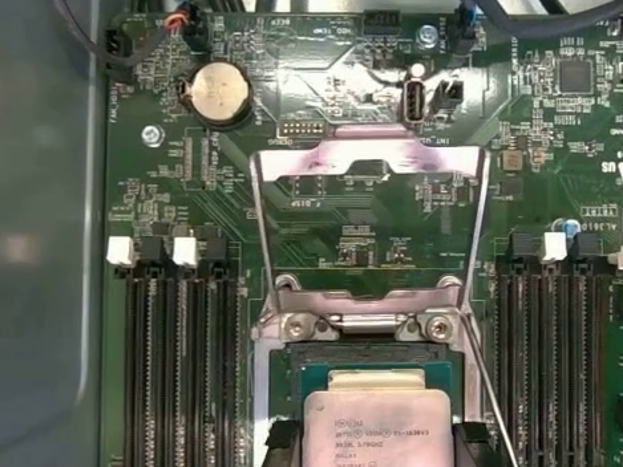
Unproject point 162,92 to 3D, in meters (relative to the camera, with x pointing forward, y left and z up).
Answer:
(0.187, 0.051, 0.049)

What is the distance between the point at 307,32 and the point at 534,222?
102 mm

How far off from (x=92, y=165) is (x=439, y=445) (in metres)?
0.142

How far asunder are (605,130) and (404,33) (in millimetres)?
77

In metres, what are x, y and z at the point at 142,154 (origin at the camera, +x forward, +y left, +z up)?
(0.186, 0.058, 0.027)

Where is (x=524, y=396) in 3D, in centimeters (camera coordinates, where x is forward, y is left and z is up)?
(17.1, -7.1, -5.4)

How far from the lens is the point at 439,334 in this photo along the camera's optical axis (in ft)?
0.558

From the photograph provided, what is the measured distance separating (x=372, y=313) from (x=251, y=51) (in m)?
0.100

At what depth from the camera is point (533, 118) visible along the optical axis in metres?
0.177

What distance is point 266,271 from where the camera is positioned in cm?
18.0

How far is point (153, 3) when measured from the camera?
202 millimetres

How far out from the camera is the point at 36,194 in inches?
5.98

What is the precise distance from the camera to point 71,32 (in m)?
0.168

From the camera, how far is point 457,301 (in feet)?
0.576

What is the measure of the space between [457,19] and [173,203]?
0.381ft

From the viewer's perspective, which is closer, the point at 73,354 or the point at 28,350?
the point at 28,350

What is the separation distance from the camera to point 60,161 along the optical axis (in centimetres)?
16.3

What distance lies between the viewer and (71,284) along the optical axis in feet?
0.556

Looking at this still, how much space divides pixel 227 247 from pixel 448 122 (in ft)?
0.281

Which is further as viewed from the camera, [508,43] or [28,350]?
[508,43]
